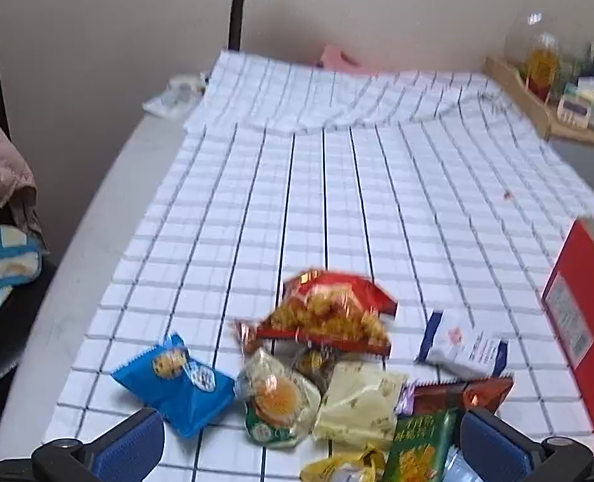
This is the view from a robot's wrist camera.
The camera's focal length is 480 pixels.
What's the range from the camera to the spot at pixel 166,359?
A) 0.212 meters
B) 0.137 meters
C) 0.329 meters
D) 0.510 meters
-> C) 0.329 meters
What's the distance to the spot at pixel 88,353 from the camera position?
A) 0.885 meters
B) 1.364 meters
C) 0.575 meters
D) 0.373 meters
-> D) 0.373 meters
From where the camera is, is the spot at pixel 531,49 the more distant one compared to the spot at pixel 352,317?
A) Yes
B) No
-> A) Yes
